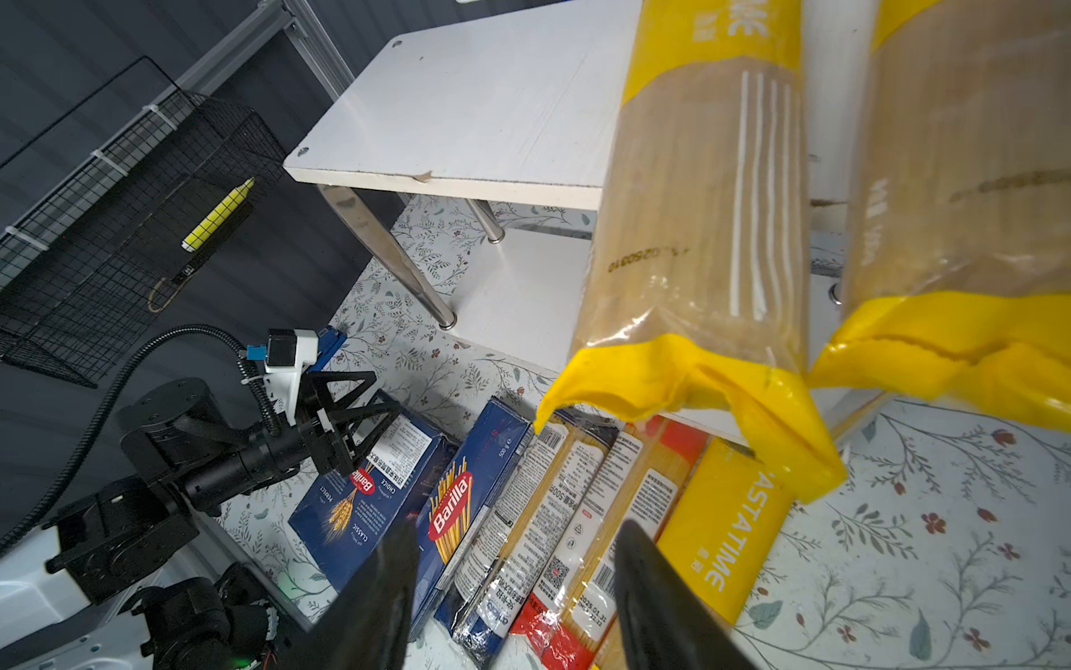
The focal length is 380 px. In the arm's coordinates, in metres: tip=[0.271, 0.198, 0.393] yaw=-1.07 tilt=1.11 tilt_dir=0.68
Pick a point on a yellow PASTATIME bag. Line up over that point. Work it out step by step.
Yellow PASTATIME bag: pixel (693, 310)
Going straight down, the gripper lands at: (633, 589)
Error right in the picture ≈ 0.056 m
Error up in the picture ≈ 0.051 m
Picture right, in the arm's axes = (cos(yaw), sin(yaw)) = (cos(-1.07), sin(-1.07)) = (0.480, -0.877)
Picture up, in the arm's axes = (-sin(yaw), cos(yaw)) = (0.877, 0.480)
Move = error right · picture right + error up · picture up = 0.056 · (0.480, -0.877) + 0.051 · (0.877, 0.480) = (0.072, -0.025) m
Goal = tip + move = (0.271, 0.198) + (0.072, -0.025) = (0.343, 0.173) m
Length of the move = √(0.072² + (-0.025)²) = 0.076 m
Lined up to begin with (within 0.02 m)? 0.076 ≥ 0.02, so no
